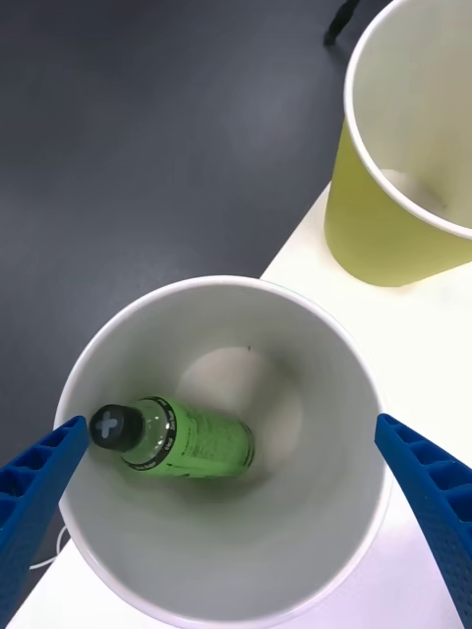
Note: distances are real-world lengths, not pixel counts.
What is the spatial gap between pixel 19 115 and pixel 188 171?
65.1 cm

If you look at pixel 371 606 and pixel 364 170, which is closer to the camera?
pixel 364 170

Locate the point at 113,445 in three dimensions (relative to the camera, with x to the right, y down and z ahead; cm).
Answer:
(-7.0, 7.4, 22.2)

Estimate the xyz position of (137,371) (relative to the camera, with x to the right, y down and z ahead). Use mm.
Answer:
(-80, 45, 317)

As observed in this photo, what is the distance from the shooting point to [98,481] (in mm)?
271

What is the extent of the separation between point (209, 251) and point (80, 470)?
3.447 ft

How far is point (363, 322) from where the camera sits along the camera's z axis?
18.47 inches

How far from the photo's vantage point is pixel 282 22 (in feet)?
4.529

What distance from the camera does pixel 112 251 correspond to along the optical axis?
1.263 meters

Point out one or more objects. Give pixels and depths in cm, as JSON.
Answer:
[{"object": "plastic bottle", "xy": [181, 437], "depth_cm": 26.6}, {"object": "green bin", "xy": [388, 237], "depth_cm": 31.7}, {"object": "gray bin", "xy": [306, 393], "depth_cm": 41.0}]

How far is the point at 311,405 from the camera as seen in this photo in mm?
399

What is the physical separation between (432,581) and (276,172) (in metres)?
1.168

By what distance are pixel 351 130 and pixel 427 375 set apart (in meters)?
0.313

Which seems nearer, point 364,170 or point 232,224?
point 364,170

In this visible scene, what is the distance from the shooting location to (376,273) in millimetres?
425

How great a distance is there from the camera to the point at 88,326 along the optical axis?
122.0 centimetres

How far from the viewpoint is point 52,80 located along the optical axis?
1.378 meters

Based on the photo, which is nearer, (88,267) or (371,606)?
(371,606)
